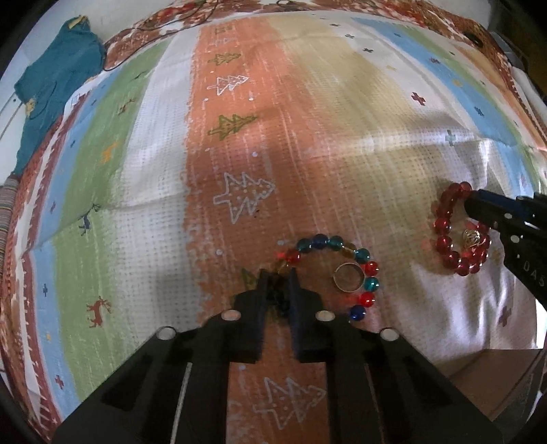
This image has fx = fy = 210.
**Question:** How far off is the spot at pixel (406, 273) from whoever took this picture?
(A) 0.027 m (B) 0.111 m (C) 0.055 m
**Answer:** B

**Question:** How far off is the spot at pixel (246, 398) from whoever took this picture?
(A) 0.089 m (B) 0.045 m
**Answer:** A

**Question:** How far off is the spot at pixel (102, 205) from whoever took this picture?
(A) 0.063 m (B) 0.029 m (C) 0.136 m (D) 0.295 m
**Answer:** C

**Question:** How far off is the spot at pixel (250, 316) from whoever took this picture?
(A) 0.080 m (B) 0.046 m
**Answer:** A

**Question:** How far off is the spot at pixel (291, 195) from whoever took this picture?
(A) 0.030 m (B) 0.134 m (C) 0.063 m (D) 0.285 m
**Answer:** B

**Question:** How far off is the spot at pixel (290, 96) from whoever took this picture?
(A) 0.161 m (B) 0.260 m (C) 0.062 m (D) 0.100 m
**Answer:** A

